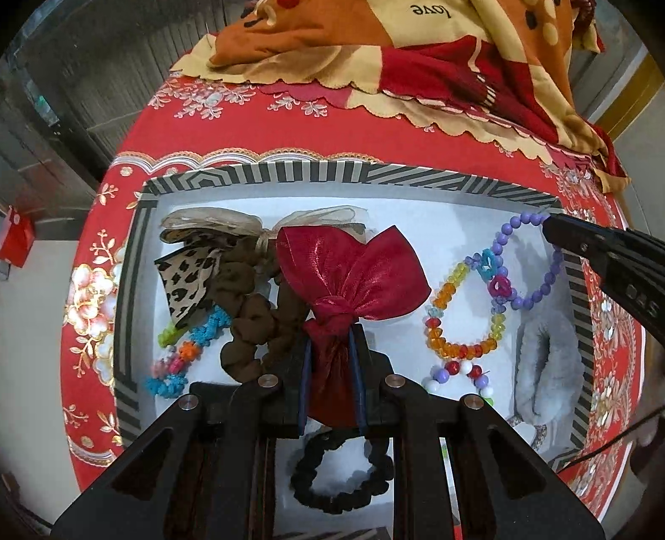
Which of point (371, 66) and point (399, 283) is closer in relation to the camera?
point (399, 283)

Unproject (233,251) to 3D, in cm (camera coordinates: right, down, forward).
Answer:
(-5.2, -1.0, 12.9)

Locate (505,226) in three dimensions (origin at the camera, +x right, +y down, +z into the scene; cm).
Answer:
(12.7, -3.2, 15.8)

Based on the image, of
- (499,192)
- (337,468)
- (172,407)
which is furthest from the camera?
(499,192)

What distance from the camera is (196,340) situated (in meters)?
0.134

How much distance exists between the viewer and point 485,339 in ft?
0.501

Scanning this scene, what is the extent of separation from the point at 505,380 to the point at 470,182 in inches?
5.65

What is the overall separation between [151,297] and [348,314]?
13.0cm

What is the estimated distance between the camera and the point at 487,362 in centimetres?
14.8

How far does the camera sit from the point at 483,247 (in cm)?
17.3

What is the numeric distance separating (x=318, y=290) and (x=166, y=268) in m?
0.098

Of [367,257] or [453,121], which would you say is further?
[453,121]

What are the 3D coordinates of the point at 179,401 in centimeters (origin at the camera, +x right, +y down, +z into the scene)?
(-4.8, 4.1, 6.3)

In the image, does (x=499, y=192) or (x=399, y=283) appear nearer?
(x=399, y=283)

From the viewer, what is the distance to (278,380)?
0.077 metres

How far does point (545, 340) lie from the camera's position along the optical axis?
12.6 centimetres

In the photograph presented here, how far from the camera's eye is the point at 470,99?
0.728ft

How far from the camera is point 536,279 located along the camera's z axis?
0.556ft

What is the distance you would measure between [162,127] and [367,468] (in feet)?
1.097

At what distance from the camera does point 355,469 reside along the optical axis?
0.124 m

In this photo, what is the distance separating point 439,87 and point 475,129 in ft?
0.198

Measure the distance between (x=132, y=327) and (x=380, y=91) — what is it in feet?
0.955

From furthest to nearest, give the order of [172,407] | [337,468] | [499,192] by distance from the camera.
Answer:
[499,192]
[337,468]
[172,407]
